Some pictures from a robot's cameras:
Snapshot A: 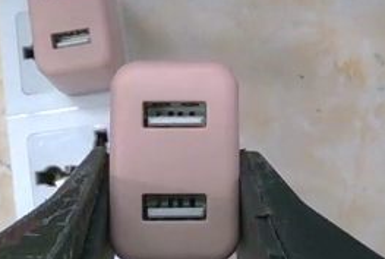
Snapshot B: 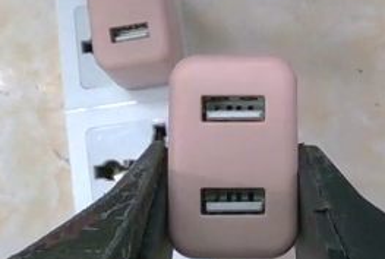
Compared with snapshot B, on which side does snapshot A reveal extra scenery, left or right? Right.
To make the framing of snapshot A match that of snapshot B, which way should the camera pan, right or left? Left.
